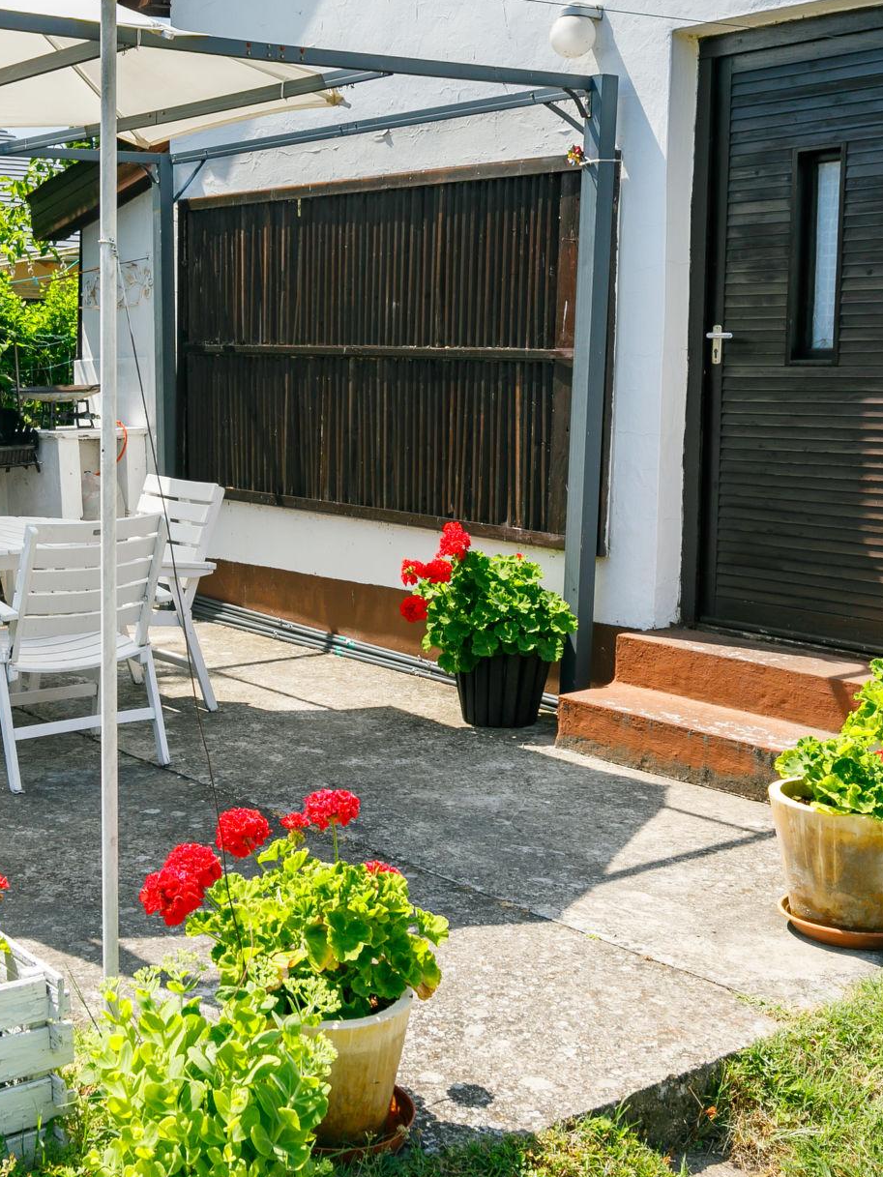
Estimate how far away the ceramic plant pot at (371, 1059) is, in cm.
293.8
